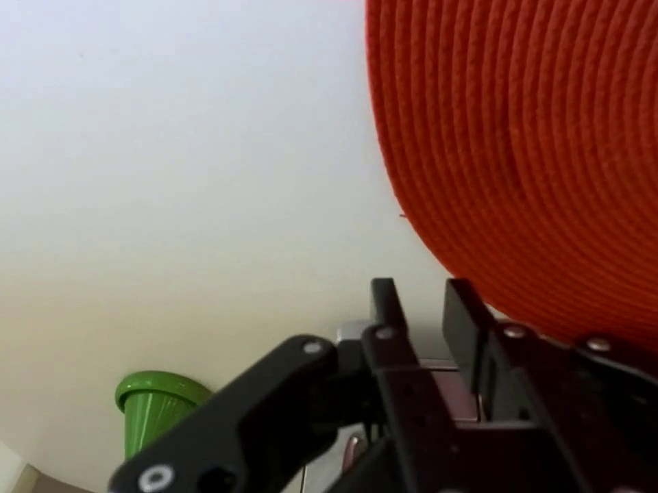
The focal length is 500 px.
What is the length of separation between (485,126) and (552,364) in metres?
0.101

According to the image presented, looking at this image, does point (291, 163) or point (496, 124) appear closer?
point (496, 124)

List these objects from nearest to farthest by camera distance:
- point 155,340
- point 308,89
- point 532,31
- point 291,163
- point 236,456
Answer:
point 236,456 → point 532,31 → point 308,89 → point 291,163 → point 155,340

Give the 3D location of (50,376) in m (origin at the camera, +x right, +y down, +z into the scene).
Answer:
(-0.199, 0.093, 0.359)

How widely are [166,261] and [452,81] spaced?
0.164 m

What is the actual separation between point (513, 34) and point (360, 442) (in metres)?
0.171

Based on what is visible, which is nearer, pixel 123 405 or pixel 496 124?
pixel 496 124

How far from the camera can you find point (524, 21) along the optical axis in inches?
6.11

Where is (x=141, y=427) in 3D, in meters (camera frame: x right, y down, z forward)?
(-0.122, 0.118, 0.327)

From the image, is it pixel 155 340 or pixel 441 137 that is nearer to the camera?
pixel 441 137

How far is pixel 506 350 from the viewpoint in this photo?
119 mm

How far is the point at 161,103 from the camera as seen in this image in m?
0.192

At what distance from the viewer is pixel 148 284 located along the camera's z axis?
0.889 feet

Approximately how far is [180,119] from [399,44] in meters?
0.088

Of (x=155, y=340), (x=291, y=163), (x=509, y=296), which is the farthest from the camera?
(x=155, y=340)

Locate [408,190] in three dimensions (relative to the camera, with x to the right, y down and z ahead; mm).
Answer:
(33, -23, 205)

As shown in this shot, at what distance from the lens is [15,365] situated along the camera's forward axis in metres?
0.353

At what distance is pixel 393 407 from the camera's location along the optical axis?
9.1 cm

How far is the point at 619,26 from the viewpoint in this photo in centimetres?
15.4

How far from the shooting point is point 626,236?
8.32 inches

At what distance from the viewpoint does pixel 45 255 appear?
0.264 m

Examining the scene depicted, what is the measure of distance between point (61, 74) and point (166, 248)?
91 millimetres
